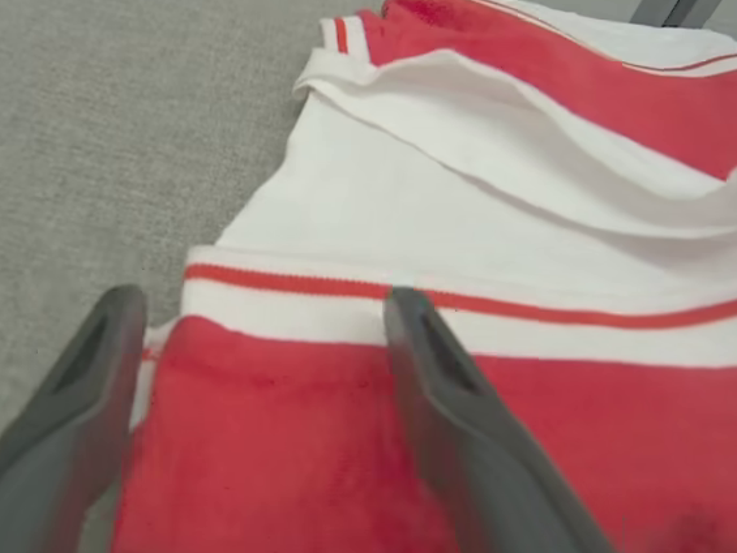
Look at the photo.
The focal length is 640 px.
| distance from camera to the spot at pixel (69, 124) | 16 cm |
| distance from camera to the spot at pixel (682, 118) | 23 cm |
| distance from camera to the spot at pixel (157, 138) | 16 cm |
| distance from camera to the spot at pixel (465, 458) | 8 cm |
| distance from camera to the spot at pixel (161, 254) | 14 cm |
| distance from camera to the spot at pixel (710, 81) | 26 cm |
